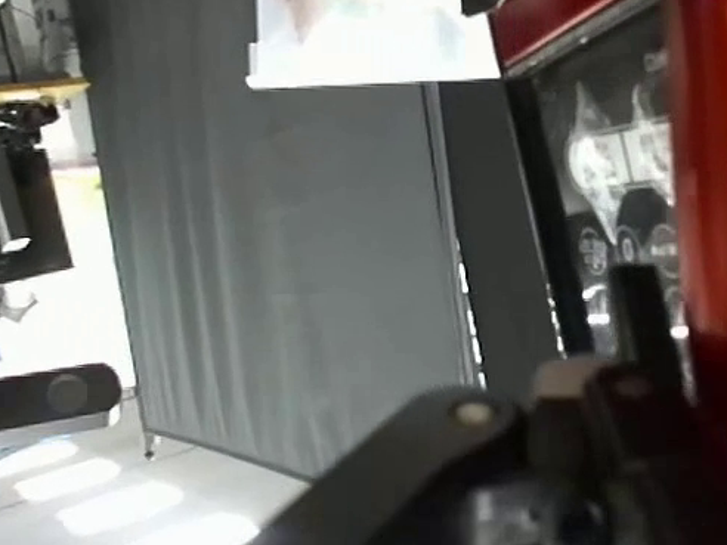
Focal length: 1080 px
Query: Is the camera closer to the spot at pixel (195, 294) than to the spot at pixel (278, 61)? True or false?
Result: false
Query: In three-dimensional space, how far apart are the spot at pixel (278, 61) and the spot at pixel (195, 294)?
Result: approx. 1.17 metres
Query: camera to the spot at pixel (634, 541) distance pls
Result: approx. 0.10 metres
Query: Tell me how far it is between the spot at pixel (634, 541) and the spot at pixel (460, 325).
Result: approx. 1.37 metres
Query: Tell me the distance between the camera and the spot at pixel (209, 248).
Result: approx. 2.09 metres
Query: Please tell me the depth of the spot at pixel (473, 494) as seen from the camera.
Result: approx. 0.11 metres
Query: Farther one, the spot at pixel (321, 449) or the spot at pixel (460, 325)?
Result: the spot at pixel (321, 449)
